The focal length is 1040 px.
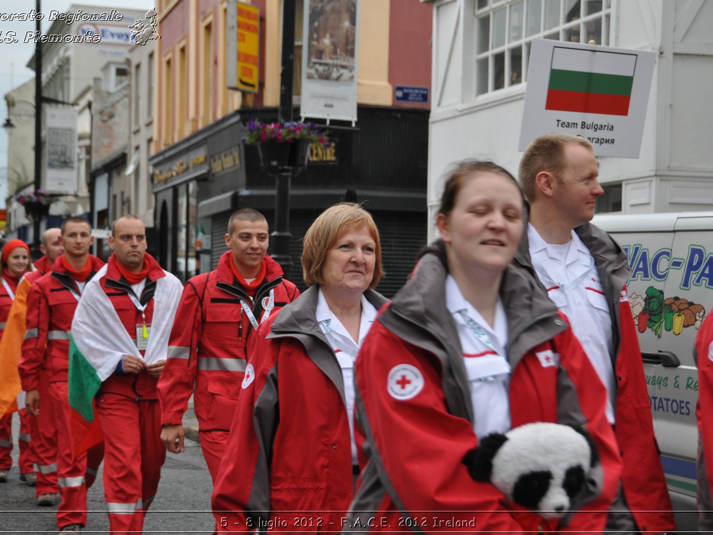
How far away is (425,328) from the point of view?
2599 millimetres

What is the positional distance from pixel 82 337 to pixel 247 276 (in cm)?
132

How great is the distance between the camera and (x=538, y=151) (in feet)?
12.9

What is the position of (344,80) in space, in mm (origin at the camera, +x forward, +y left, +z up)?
(19108, 222, 3437)

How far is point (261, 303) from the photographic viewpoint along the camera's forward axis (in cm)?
596

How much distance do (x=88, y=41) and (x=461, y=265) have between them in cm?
523

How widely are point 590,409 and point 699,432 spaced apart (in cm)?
100

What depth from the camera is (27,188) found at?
53.3 meters

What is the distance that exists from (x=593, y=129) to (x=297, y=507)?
15.1ft

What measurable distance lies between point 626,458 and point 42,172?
3324cm

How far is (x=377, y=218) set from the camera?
2269 cm

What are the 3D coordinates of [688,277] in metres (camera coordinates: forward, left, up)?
(5.59, -1.78, -0.05)

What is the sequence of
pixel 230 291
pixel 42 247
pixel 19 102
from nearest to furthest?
pixel 230 291 → pixel 42 247 → pixel 19 102

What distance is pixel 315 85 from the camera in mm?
18714

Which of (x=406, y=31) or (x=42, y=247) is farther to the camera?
(x=406, y=31)

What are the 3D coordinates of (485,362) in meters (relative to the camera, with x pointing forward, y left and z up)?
(2.65, -0.33, -0.24)

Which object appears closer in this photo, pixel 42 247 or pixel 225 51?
pixel 42 247

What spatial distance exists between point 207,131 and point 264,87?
305 cm

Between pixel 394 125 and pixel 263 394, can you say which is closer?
pixel 263 394

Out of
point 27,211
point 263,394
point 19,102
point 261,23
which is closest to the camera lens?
point 263,394

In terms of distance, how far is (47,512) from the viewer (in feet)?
26.3

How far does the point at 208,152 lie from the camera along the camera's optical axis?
25.3m

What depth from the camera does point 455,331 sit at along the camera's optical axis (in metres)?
2.67
